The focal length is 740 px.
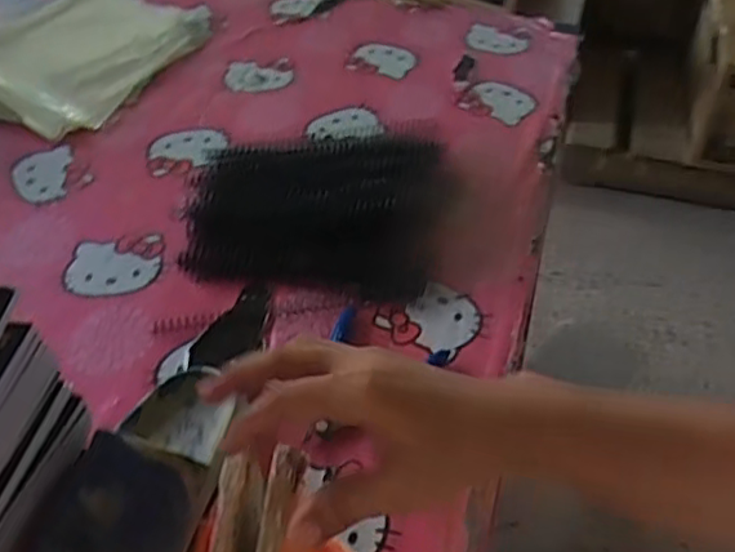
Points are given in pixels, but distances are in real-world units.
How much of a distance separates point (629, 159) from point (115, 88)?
60.00 inches

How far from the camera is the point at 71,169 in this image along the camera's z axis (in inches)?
28.30

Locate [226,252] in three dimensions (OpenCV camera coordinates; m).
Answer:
(-0.117, -0.020, 0.617)

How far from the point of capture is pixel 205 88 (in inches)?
32.46

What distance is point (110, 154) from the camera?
0.739 metres

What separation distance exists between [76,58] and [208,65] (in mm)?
147

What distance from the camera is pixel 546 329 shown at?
165.1 cm

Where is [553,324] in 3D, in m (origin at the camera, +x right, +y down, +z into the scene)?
(0.413, 0.107, 1.652)

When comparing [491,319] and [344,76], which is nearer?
[491,319]

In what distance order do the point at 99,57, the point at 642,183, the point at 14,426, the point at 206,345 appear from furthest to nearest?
the point at 642,183
the point at 99,57
the point at 206,345
the point at 14,426

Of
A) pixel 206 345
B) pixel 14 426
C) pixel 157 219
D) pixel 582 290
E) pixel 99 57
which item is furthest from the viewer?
pixel 582 290

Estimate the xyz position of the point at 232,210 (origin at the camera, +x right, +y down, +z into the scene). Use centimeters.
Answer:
(-11.4, -5.5, 62.8)

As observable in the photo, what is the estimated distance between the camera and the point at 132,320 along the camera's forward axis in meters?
0.585

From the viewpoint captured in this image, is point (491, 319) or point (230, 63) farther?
point (230, 63)

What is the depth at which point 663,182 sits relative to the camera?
199.3cm

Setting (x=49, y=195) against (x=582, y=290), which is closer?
(x=49, y=195)

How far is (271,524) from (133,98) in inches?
22.77

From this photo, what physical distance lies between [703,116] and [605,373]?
674 millimetres

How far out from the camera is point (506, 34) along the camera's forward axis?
2.979 ft

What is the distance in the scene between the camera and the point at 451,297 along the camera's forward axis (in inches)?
23.67

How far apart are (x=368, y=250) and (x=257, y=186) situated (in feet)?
0.381

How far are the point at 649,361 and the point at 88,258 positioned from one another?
1428 mm

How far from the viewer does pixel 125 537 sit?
0.432m
